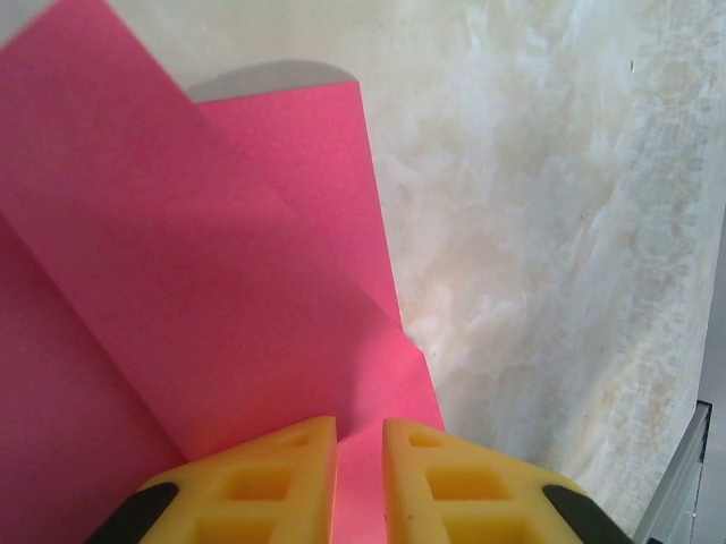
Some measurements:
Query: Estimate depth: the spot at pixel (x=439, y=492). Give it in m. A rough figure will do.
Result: About 0.07 meters.
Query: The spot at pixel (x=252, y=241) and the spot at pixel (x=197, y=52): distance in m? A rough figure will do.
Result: About 0.03 meters.
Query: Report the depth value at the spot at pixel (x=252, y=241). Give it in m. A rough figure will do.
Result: About 0.07 meters.
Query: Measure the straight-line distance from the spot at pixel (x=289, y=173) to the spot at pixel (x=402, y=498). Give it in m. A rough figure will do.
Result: About 0.05 meters.
